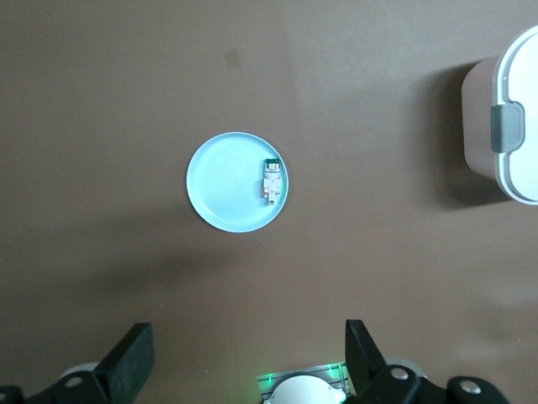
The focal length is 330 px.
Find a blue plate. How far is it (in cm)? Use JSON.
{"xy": [224, 172], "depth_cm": 59.9}
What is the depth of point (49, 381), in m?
0.715
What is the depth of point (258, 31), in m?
0.544
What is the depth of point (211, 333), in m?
0.685
